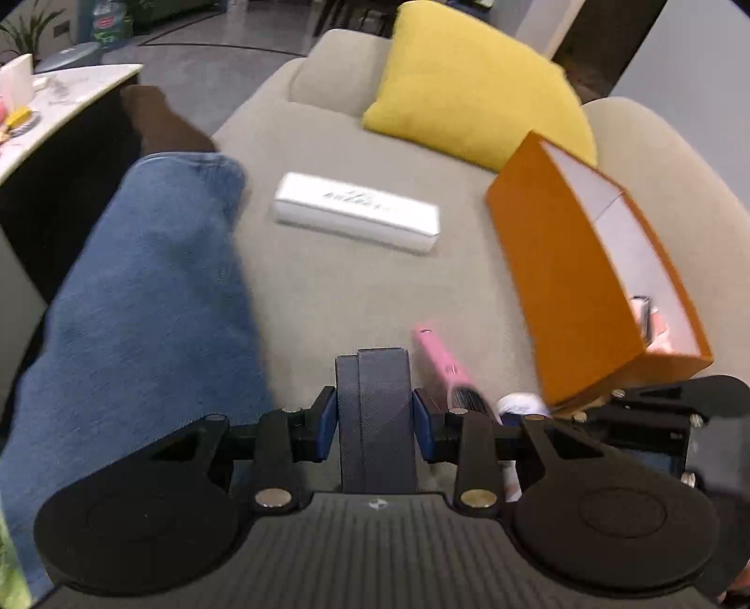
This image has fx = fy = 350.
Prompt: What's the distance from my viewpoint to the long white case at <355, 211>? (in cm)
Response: About 29.1 cm

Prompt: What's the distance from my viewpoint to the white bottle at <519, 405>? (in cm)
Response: About 23.1 cm

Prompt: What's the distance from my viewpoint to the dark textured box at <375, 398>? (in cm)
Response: About 13.6 cm

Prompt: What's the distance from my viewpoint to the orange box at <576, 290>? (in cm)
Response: About 25.8 cm

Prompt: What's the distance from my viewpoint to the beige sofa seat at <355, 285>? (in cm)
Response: About 27.6 cm

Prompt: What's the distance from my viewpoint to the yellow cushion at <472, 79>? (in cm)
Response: About 41.4 cm

